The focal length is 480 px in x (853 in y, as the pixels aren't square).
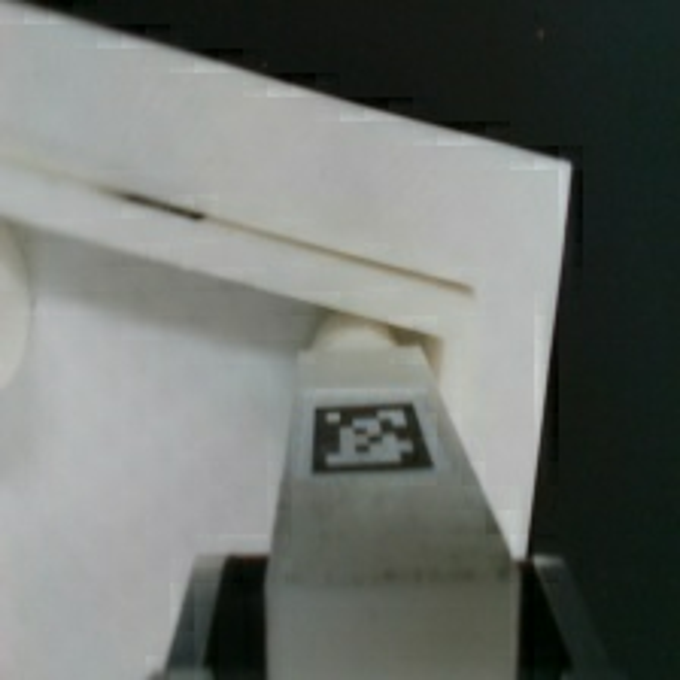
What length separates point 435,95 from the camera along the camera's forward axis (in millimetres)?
139

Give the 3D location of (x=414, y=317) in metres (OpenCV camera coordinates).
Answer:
(0.017, -0.002, 0.116)

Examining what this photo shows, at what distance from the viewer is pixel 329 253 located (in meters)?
0.115

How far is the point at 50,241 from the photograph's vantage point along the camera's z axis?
0.468 feet

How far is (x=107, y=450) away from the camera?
148mm

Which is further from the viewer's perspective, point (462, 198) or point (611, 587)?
point (611, 587)

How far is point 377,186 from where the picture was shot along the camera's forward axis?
11.3 centimetres

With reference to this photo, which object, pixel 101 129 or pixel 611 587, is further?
pixel 611 587

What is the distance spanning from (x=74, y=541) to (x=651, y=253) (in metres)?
0.183

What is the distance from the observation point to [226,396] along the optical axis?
0.146 meters

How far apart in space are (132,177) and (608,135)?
0.130 meters

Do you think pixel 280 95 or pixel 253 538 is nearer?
pixel 280 95

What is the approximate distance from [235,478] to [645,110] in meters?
0.136

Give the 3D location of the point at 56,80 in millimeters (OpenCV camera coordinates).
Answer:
(-68, -33, 112)

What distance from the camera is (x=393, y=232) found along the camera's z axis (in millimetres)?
114

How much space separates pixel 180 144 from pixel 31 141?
36mm

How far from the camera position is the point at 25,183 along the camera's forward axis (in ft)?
0.377

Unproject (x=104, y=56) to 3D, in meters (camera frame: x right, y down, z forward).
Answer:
(-0.056, -0.036, 0.111)

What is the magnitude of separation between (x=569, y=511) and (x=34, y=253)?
16.9 cm

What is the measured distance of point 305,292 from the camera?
0.116 meters

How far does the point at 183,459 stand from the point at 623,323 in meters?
0.136
